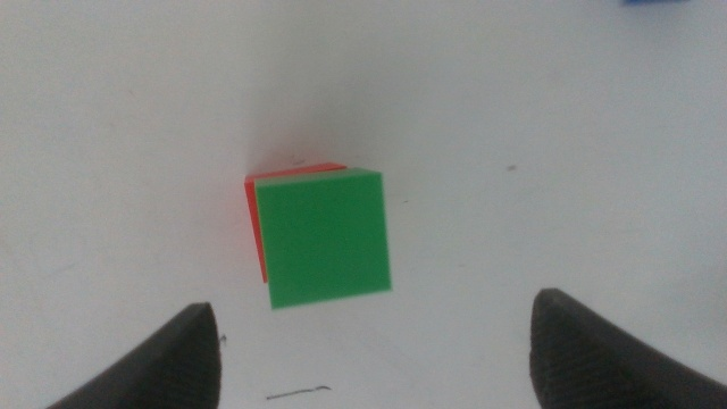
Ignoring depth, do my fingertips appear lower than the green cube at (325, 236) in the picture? yes
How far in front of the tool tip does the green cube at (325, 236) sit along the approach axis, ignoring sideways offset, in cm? about 6.5 cm
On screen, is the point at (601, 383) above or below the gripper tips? below
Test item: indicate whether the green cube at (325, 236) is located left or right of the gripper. left
